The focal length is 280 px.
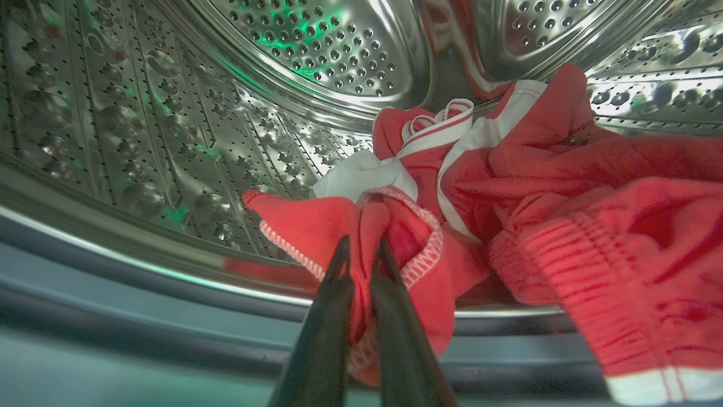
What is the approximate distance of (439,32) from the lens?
271 mm

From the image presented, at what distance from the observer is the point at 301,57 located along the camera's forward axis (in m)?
0.313

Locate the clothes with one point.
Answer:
(509, 169)

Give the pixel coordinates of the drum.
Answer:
(316, 50)
